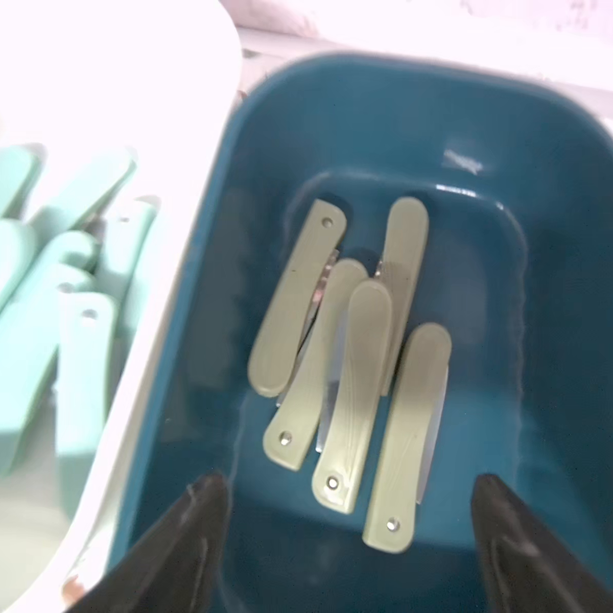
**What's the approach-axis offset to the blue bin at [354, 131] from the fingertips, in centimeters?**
13.1 centimeters

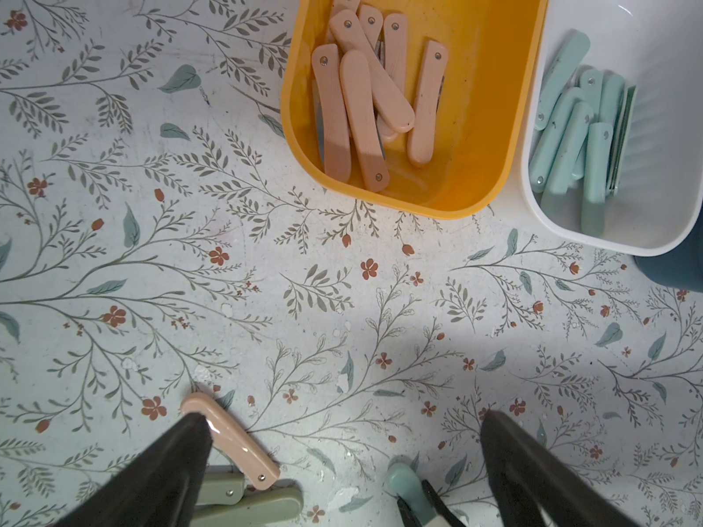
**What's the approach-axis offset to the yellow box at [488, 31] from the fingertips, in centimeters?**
25.5 centimeters

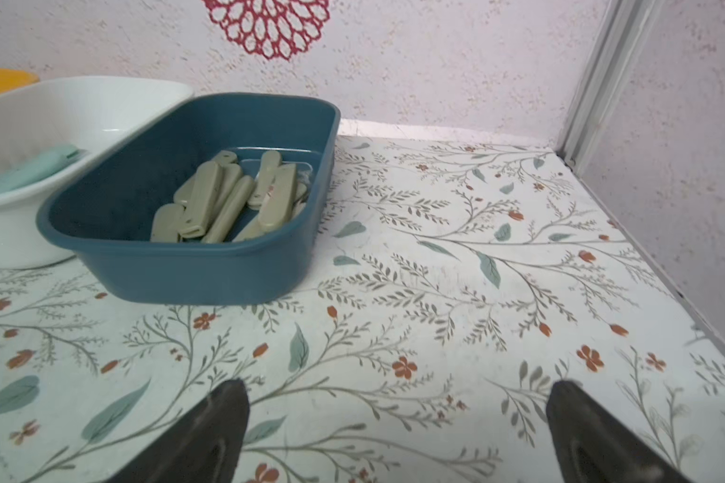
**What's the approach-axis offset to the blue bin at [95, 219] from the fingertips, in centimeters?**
13.6 centimeters

